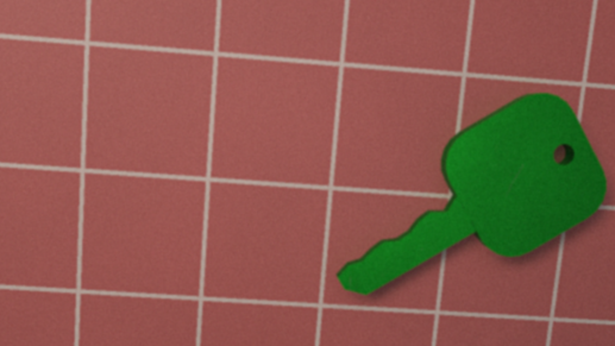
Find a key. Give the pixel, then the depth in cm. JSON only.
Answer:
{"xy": [497, 190], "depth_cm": 11.6}

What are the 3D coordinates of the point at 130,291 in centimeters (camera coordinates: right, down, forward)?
(-3.4, 2.3, 11.6)

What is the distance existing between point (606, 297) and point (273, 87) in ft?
0.255

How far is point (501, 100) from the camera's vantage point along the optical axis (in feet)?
0.387

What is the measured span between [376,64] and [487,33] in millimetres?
21

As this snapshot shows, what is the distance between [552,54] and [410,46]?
2.7cm

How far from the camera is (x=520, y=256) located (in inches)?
4.79

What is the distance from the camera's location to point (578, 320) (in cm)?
12.4

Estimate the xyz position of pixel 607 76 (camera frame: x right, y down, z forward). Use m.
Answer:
(0.057, -0.018, 0.119)

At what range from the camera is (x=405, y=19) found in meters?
0.115

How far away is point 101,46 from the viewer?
11.1cm

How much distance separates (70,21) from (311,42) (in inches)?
1.70

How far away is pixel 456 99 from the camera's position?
0.384 feet

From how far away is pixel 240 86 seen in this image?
0.373 ft

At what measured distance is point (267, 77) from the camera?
114 mm
